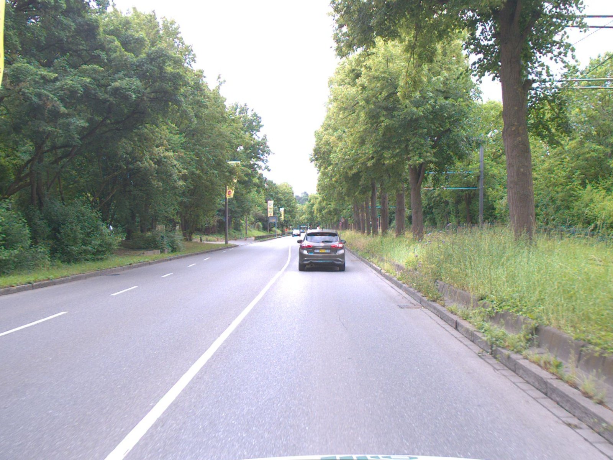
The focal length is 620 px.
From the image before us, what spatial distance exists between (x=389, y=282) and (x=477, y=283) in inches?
305

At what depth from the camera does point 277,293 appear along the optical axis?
50.3 ft

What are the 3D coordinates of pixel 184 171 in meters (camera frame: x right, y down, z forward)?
(-7.52, -3.45, 38.47)

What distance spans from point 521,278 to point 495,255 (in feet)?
5.56

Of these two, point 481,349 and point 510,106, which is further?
point 510,106

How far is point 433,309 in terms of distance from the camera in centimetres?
1199

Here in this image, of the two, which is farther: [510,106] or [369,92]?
[369,92]

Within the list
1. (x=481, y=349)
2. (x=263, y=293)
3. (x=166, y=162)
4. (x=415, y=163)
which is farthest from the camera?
(x=166, y=162)

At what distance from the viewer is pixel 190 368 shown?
6883mm

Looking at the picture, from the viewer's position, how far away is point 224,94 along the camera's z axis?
52.5 meters

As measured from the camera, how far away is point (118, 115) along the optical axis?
23469mm

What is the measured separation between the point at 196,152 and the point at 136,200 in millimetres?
4941

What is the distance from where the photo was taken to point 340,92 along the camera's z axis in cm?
3142

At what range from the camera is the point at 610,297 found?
20.7ft

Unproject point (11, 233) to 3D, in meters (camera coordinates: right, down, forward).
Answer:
(-9.27, 0.11, 19.93)

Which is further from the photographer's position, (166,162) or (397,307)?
(166,162)

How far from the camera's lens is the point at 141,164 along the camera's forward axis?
3424 centimetres

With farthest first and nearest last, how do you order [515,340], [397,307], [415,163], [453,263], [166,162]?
[166,162] → [415,163] → [453,263] → [397,307] → [515,340]

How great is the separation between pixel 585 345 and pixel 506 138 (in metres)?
9.23

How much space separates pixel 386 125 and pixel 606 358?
22093mm

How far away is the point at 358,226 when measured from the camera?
77.6m

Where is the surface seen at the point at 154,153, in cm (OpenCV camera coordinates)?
(-709, -345, 2940)

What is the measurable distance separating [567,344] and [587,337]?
0.39 metres
